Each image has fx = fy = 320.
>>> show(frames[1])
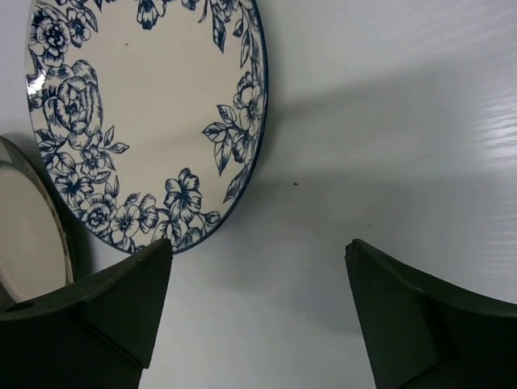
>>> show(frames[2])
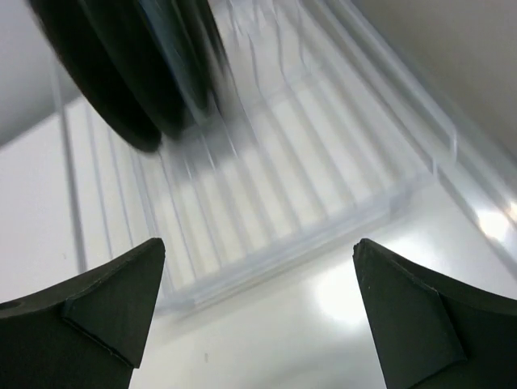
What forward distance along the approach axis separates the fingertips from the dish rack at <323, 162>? The forward offset of the dish rack at <323, 162> from the gripper's fingertips along the gripper's axis is 177 mm.
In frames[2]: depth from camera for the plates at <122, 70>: The camera sees the plates at <122, 70> at a depth of 280 mm.
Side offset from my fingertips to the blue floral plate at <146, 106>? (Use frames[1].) The off-center distance of the blue floral plate at <146, 106> from the gripper centerline is 78 mm left.
